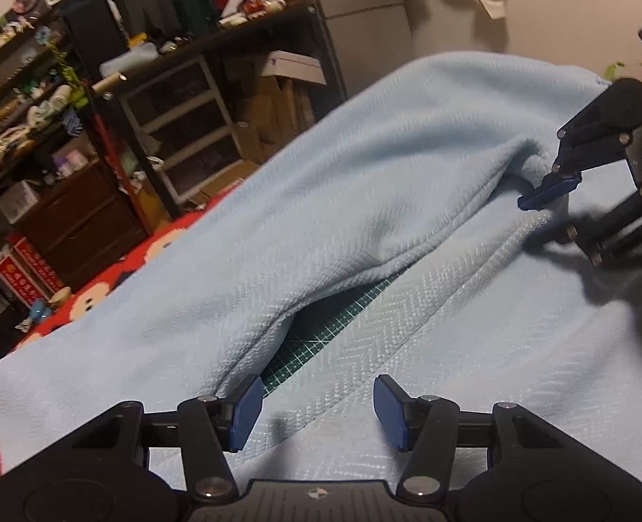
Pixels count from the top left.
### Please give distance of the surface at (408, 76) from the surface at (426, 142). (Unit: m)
0.11

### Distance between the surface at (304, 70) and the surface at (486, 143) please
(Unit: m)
1.39

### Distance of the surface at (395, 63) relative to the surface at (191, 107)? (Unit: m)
1.06

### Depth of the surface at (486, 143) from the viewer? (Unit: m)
0.33

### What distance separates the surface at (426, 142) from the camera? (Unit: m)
0.36

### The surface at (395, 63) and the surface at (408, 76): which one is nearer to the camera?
surface at (408, 76)

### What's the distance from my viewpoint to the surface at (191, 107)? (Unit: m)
1.56

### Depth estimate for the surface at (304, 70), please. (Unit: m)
1.47

